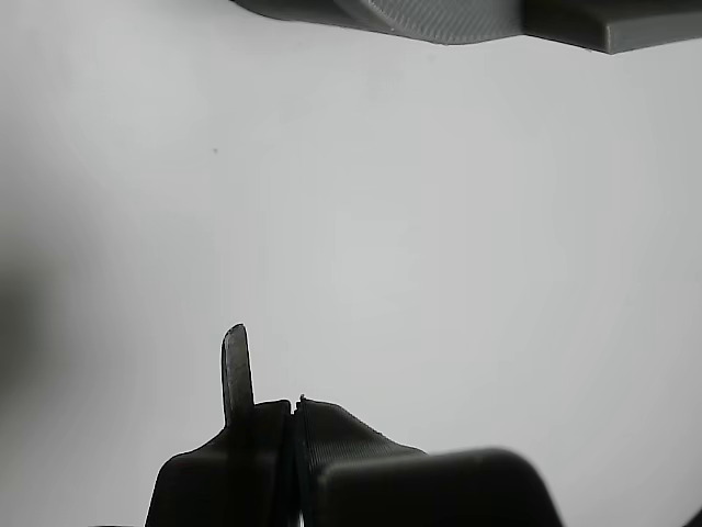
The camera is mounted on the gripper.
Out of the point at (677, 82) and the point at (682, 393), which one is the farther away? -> point at (682, 393)
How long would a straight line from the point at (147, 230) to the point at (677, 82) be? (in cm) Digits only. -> 21.5
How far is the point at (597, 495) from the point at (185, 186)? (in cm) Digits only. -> 29.2
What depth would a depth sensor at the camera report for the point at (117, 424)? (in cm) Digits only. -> 18.5
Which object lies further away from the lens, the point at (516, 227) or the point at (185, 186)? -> point at (516, 227)
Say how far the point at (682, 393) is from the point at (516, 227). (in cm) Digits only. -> 21.8
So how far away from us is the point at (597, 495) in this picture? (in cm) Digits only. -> 36.7
